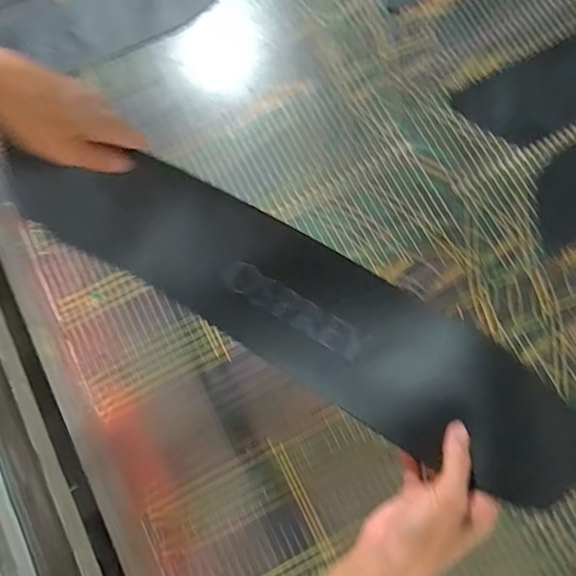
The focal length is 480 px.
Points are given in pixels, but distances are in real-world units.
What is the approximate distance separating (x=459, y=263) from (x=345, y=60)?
0.320 m

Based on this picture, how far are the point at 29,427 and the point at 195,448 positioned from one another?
0.698 feet

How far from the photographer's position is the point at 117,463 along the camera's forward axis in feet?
1.862

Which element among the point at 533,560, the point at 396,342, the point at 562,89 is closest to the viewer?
the point at 396,342

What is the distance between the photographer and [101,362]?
592 millimetres

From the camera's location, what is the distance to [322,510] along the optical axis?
54.3 cm

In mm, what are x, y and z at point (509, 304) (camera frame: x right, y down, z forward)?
(270, 20, 579)

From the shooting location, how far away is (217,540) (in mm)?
550

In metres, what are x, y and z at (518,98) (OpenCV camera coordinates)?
(0.319, -0.261, 0.649)

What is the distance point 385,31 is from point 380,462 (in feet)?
1.887

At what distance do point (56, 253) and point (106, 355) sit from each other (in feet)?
0.481

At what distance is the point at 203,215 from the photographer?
0.453 m

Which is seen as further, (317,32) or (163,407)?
(317,32)

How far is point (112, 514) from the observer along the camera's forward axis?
557 mm

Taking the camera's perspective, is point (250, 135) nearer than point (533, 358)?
No

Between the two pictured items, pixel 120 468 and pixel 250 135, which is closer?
pixel 120 468

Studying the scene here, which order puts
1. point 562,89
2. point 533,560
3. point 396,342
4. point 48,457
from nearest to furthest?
1. point 396,342
2. point 533,560
3. point 48,457
4. point 562,89

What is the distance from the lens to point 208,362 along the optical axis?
0.584 m

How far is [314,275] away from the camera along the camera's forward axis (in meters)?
0.458

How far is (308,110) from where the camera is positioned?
0.638 meters

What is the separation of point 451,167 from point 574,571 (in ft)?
1.589

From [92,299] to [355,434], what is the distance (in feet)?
1.177

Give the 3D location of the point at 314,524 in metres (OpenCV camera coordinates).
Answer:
(0.029, 0.263, 0.541)
